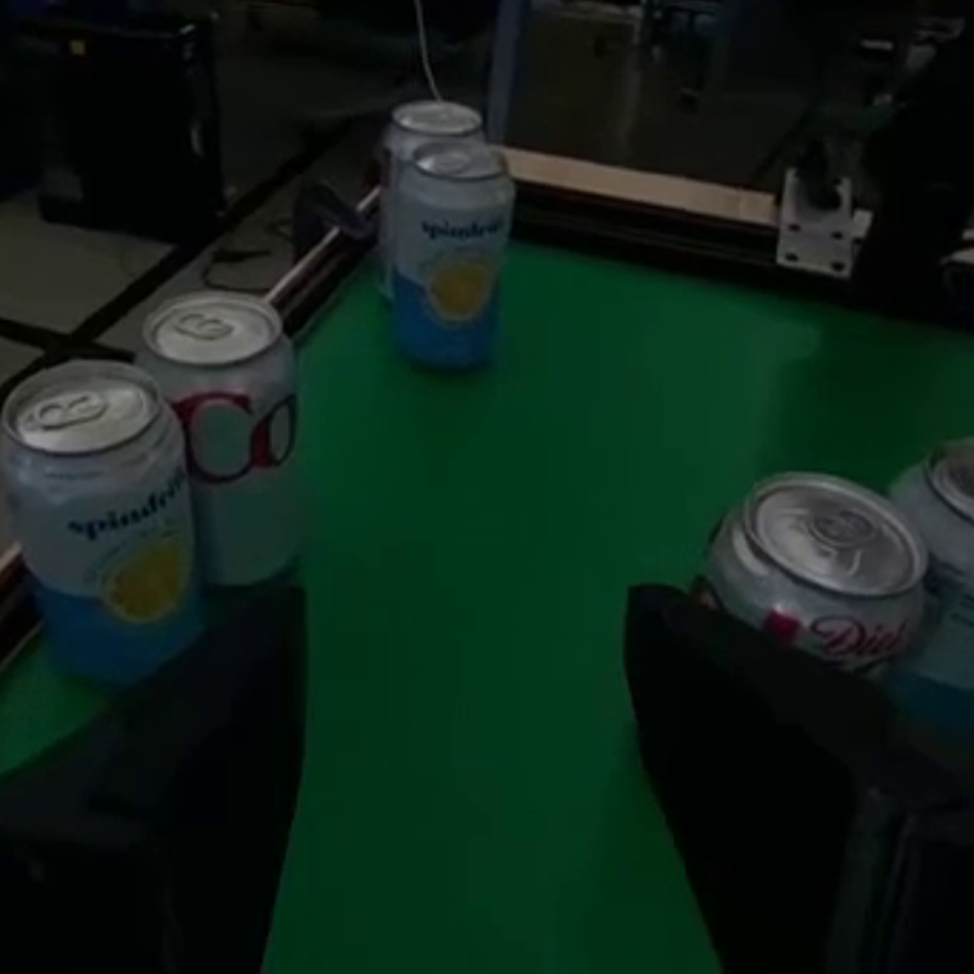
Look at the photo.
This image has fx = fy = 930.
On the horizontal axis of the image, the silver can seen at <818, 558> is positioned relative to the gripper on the right.
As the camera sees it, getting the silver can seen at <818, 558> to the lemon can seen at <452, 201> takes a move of 90 millimetres left, 171 millimetres up and 223 millimetres forward.
